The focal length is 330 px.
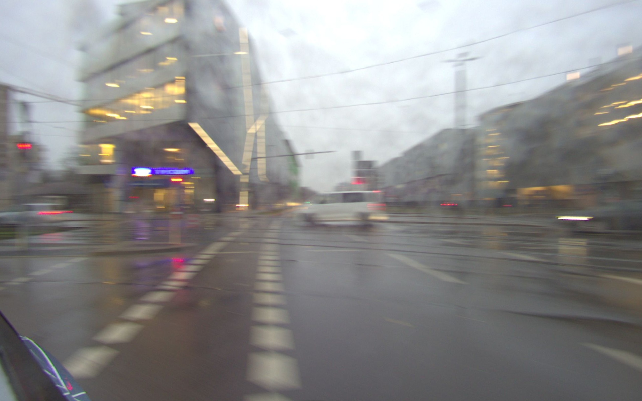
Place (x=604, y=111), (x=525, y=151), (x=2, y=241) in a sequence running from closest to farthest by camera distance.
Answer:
1. (x=2, y=241)
2. (x=604, y=111)
3. (x=525, y=151)

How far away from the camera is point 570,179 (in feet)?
202

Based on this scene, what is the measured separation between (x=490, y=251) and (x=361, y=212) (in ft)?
31.0

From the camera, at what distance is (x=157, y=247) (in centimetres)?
974

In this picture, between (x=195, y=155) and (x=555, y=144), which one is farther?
(x=555, y=144)

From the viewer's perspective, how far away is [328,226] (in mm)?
19020

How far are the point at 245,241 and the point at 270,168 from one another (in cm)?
2811

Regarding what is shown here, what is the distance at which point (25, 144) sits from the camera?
9803 mm

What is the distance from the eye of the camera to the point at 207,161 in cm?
4349

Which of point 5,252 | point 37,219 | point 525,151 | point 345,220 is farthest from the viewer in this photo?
point 525,151

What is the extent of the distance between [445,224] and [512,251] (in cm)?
1092

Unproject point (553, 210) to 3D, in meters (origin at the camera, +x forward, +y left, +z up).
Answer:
(37.45, -26.62, -1.20)

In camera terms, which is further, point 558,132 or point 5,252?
point 558,132

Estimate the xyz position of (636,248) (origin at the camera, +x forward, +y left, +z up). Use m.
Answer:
(9.61, -9.24, -1.37)

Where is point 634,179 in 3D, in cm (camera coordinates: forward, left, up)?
(4881, -4664, 287)

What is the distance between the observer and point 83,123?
4913 cm

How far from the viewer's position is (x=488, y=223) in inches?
741

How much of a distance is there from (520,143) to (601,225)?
74710mm

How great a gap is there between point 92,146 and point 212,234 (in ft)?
114

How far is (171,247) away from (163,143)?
110 feet

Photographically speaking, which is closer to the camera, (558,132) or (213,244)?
(213,244)

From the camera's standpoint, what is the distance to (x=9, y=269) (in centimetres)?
736

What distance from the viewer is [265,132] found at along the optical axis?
7017cm
